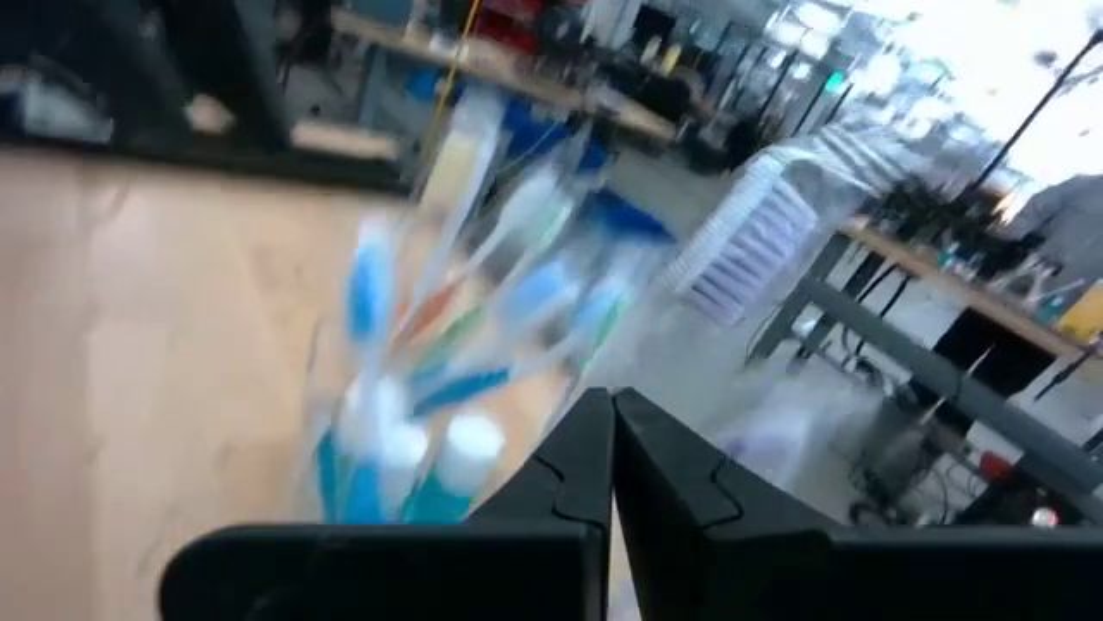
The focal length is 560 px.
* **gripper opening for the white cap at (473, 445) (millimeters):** 22
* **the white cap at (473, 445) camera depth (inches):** 8.1
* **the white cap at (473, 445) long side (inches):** 1.2
